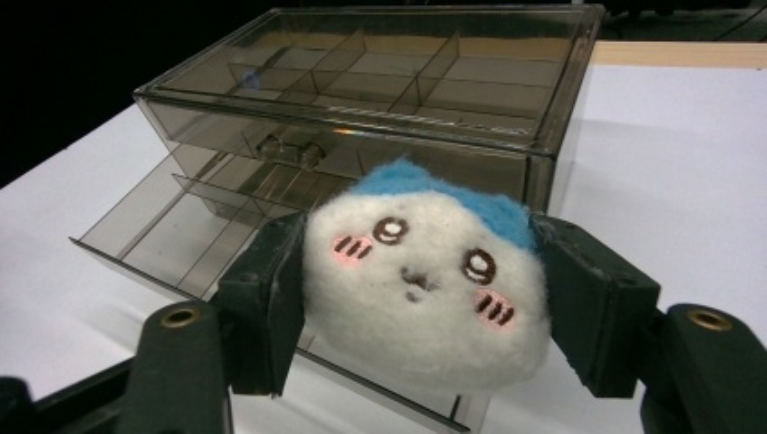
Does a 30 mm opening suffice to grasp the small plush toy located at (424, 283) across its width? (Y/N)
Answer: N.
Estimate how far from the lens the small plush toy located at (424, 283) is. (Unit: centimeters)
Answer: Maybe 7 cm.
